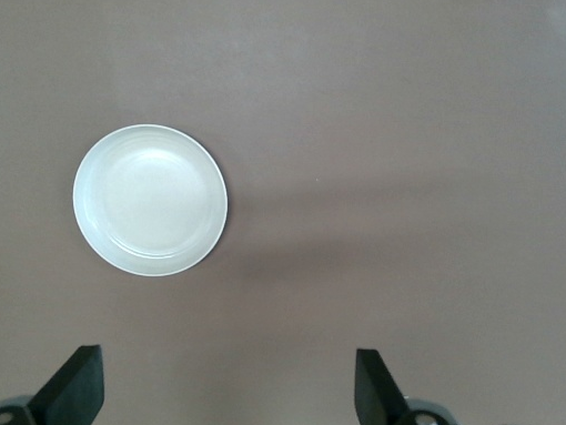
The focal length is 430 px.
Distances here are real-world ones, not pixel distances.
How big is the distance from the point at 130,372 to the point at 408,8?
0.623m

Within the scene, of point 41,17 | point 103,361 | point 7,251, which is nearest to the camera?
point 41,17

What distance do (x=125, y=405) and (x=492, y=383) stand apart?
53.9 cm

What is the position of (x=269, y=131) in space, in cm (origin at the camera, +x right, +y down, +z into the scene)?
(-1.8, -10.5, 55.4)

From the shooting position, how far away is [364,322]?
616 millimetres

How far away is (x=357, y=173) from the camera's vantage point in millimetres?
571

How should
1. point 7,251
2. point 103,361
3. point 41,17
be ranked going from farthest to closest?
1. point 103,361
2. point 7,251
3. point 41,17

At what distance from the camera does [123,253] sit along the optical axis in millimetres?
570

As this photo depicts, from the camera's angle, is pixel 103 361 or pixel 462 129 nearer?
pixel 462 129

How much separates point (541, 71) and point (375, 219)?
27.8cm

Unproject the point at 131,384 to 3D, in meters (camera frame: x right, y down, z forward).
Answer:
(-0.223, 0.253, 0.625)

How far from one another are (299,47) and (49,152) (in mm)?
353

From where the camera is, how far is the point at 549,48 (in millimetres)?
545

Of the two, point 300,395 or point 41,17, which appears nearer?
point 41,17

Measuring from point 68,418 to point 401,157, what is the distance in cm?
51.4

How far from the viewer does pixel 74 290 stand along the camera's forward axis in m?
0.592

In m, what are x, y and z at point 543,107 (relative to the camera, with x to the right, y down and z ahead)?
(0.334, -0.136, 0.561)

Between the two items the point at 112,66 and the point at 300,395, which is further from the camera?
the point at 300,395

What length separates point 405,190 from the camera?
578mm

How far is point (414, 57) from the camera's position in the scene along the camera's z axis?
1.775 feet

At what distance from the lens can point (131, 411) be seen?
2.082 ft

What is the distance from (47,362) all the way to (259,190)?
0.403 metres

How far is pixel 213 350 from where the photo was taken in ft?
2.026
